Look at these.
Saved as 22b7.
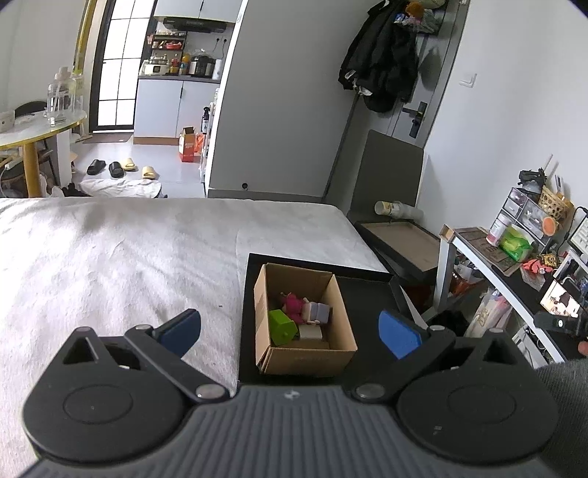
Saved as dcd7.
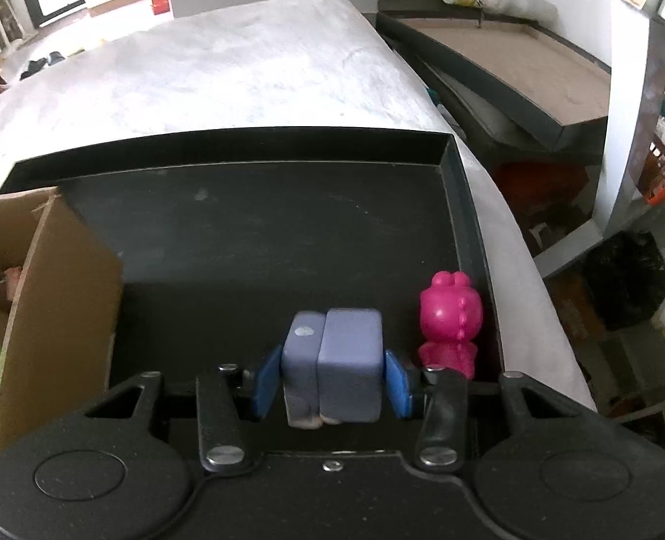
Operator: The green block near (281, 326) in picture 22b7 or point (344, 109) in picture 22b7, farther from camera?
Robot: point (344, 109) in picture 22b7
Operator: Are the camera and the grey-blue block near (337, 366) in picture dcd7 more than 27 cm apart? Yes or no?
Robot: no
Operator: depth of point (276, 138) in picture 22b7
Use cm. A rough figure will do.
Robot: 133 cm
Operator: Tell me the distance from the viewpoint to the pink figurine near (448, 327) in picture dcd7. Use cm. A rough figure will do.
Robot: 13 cm
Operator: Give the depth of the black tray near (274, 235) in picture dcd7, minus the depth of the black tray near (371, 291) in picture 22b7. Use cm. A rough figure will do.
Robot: -37 cm
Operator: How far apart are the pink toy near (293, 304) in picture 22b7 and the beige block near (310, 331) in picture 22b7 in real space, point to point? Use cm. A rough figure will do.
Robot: 7 cm
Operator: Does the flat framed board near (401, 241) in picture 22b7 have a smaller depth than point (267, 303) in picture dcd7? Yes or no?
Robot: no
